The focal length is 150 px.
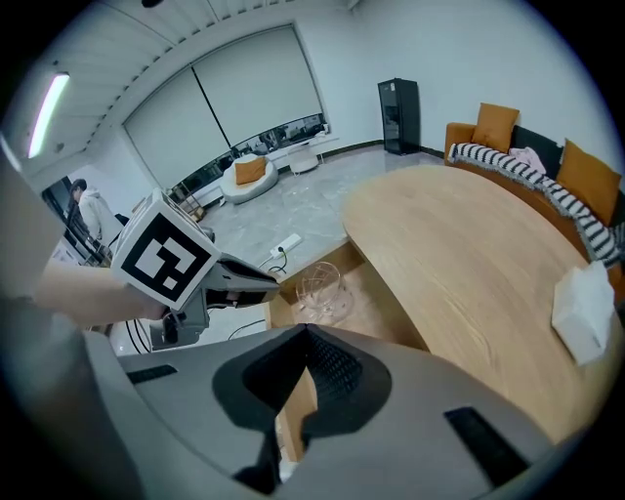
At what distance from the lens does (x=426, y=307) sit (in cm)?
14.1

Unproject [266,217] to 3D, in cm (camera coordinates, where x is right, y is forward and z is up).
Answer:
(-43.0, 143.2, 36.2)

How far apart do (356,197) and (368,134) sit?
287.6cm

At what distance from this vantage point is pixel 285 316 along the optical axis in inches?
12.95

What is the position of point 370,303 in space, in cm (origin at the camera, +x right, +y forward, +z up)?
(12.4, 27.7, -10.1)

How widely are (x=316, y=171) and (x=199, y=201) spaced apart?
230.2cm

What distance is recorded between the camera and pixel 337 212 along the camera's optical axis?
1.111 m

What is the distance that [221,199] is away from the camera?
8.060 feet

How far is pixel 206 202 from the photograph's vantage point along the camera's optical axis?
2.469 meters

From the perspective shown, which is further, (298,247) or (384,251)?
(298,247)

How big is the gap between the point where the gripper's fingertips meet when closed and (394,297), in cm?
12.7

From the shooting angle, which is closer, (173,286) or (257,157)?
(173,286)

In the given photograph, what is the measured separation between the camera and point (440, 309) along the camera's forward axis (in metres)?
0.132

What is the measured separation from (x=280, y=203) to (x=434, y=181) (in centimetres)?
144.6

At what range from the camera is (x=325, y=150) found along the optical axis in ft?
7.517

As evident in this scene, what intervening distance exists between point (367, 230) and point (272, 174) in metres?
2.173

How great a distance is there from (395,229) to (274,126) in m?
2.826

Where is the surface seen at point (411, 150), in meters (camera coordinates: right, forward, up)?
(1.501, 1.653, 1.500)

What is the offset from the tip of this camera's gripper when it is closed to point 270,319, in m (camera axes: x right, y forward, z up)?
(-0.072, 0.175, -0.083)

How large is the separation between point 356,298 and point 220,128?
307.2 cm

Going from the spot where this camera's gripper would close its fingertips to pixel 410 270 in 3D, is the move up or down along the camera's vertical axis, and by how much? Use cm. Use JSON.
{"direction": "up", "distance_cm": 3.0}

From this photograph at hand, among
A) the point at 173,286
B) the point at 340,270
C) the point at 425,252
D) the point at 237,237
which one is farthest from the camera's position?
the point at 237,237

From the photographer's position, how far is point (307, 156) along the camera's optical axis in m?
1.985

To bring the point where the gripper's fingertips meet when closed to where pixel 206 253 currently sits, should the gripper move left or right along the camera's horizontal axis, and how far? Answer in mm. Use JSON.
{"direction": "left", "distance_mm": 75}

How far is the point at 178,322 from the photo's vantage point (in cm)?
10.8

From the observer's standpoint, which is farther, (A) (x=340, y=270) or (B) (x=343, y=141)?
(B) (x=343, y=141)

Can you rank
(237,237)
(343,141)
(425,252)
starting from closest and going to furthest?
1. (425,252)
2. (237,237)
3. (343,141)
